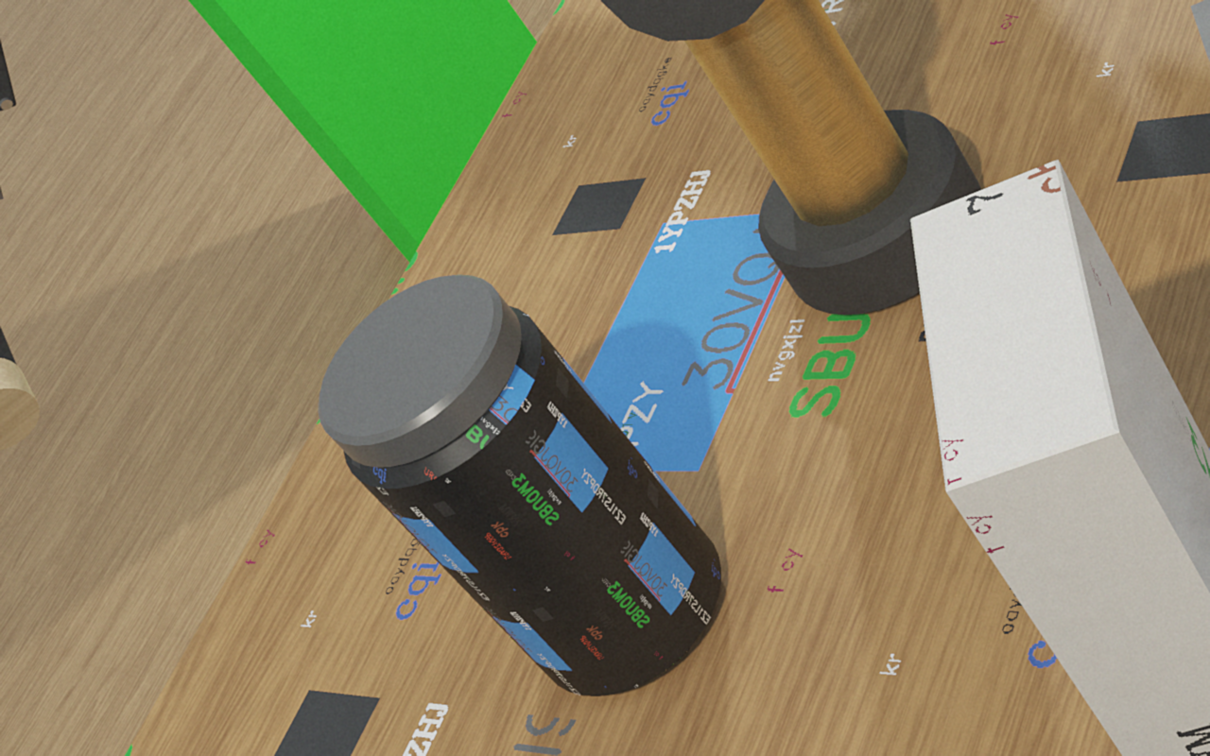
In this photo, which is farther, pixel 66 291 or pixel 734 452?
pixel 66 291

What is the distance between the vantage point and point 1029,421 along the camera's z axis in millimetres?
407

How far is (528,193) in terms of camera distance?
2.999ft

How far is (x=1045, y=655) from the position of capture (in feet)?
1.931

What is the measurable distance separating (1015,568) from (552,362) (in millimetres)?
218

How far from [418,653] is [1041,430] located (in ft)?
1.264

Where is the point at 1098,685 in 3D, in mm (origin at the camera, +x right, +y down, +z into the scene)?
(115, 72, 452)

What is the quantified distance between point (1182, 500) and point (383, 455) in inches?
9.76

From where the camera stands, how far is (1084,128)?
73.7cm

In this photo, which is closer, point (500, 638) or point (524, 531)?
point (524, 531)

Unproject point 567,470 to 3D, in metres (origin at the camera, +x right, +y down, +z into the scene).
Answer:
(-0.012, 0.029, 0.607)

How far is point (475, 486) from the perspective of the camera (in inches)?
23.35

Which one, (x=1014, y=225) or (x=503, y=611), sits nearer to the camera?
(x=1014, y=225)

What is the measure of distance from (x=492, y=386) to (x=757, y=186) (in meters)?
0.270

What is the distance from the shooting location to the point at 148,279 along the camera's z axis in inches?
101.50

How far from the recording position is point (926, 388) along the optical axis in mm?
690

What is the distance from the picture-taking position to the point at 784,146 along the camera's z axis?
69.6 cm
